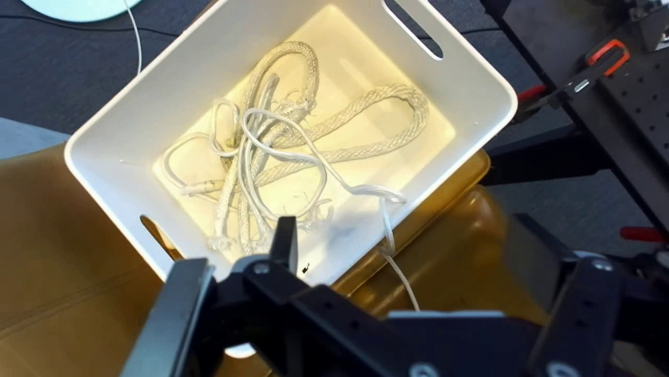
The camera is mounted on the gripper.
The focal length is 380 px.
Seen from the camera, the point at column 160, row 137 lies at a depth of 51.0 cm.
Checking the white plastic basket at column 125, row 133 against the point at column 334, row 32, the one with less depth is the white plastic basket at column 125, row 133.
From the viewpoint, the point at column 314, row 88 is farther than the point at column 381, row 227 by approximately 15.7 cm.
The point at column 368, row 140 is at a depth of 54.1 cm.
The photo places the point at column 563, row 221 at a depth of 120.1 cm.
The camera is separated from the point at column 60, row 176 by 44.5 cm.
